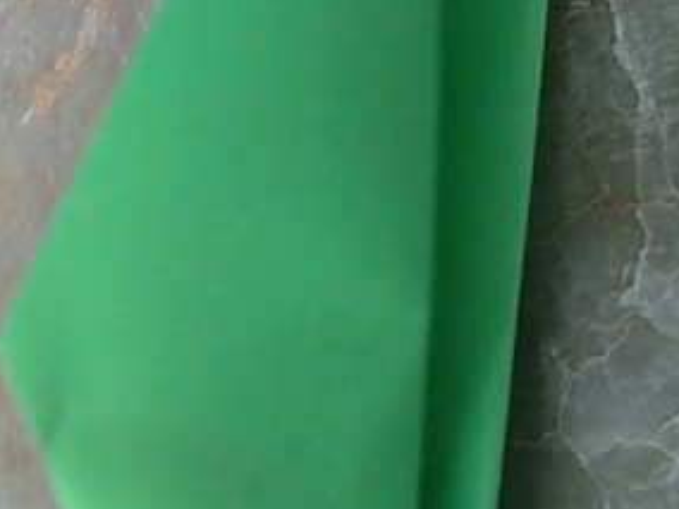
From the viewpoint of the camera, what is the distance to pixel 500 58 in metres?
0.12

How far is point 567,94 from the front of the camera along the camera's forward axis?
121 mm

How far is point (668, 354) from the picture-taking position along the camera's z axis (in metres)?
0.11

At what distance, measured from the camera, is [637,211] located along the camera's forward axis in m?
0.11

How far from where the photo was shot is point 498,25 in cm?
12.4

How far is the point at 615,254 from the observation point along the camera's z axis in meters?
0.12

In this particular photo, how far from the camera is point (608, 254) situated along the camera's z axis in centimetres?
11.9

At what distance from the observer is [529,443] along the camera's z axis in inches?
5.31

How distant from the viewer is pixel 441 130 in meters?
0.13
